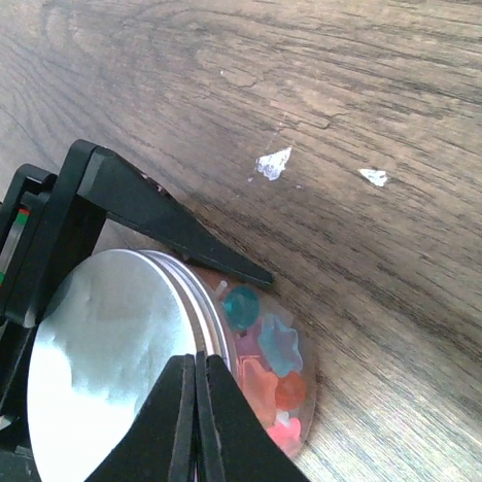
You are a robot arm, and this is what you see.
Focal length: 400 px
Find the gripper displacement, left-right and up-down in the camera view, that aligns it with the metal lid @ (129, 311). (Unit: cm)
The horizontal and vertical correction to target the metal lid @ (129, 311) is 1.9 cm left and 0.0 cm up.
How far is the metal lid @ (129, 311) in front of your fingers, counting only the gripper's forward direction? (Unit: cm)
Measured along the approach axis, the fingertips are short of the metal lid @ (129, 311) by 2.6 cm.
